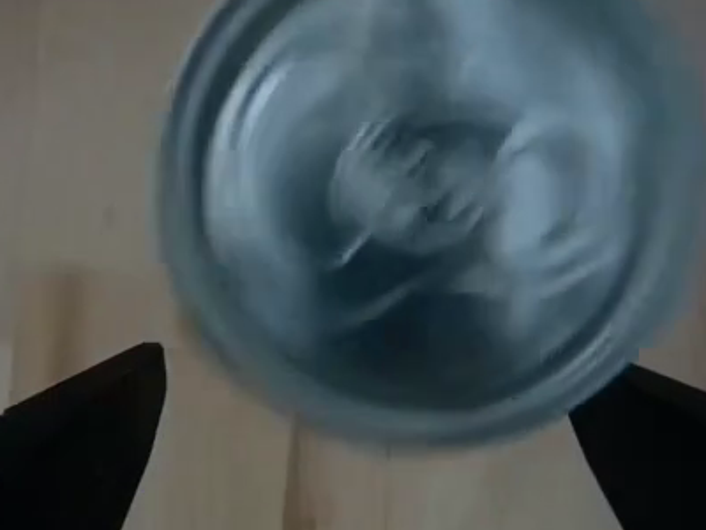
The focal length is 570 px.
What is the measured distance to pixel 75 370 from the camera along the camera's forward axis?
0.18 metres

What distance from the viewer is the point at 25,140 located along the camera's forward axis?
17.3 cm

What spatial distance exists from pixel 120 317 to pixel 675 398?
15.2cm

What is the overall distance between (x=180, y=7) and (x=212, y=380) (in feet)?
0.38

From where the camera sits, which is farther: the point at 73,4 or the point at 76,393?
the point at 73,4

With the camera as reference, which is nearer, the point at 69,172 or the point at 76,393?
the point at 76,393

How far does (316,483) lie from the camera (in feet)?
0.60

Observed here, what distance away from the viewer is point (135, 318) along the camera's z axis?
178mm

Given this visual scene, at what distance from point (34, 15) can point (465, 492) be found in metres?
0.20

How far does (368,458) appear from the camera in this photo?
0.602 feet

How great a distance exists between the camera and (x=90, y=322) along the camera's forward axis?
0.581ft

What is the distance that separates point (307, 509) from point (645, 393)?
0.13 metres

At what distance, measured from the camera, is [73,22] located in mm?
172

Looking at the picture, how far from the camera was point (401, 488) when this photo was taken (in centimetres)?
18.4

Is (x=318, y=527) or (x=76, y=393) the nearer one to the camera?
(x=76, y=393)

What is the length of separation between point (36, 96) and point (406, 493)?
0.565 ft

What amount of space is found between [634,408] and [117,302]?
0.15m

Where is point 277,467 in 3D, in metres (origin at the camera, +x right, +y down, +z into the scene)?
(-0.024, 0.065, 0.182)

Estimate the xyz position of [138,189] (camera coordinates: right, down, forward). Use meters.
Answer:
(-0.067, -0.023, 0.175)

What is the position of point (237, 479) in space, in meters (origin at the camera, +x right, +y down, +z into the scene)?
(-0.038, 0.070, 0.182)

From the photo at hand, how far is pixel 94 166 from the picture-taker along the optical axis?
0.17 metres
